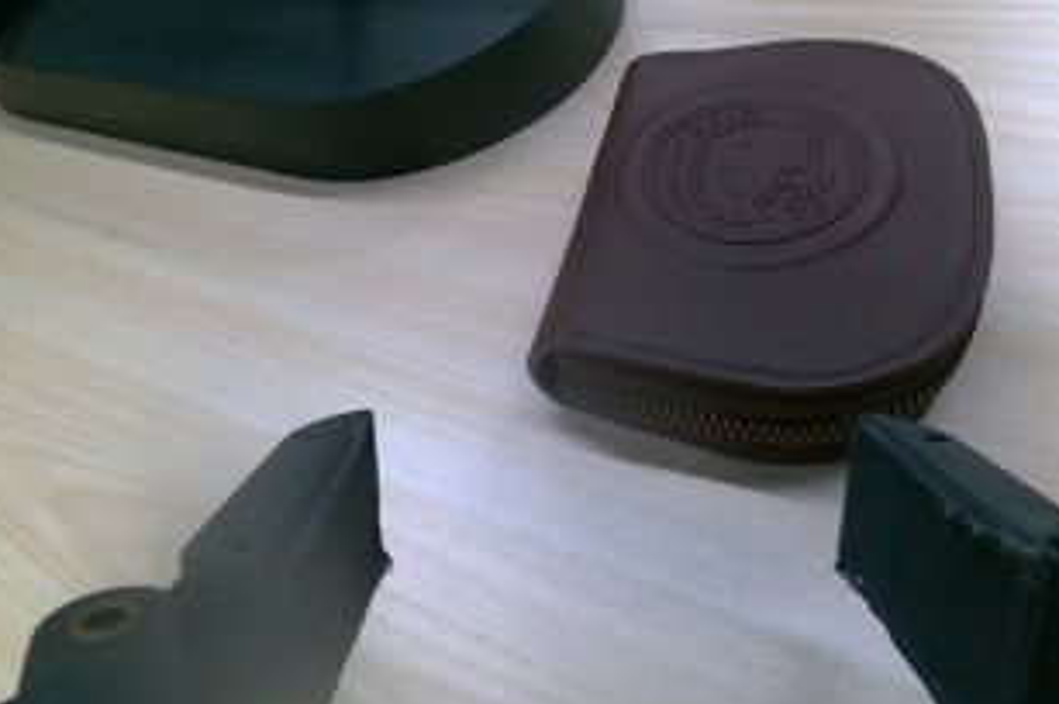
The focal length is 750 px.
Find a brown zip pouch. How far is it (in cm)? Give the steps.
Position in the image: (767, 305)
Edges: (590, 183), (979, 305)
Span in pixels = √((979 - 590)² + (305 - 183)²) = 408 px
Physical span ≈ 8.5 cm
Distance from the camera = focal length × physical span / span in pixels = 750 × 8.5 / 408 = 15.6 cm
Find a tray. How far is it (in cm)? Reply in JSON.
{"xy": [267, 63], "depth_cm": 27.5}
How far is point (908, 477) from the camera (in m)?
0.084
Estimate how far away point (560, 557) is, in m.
0.155
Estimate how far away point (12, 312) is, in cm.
23.2
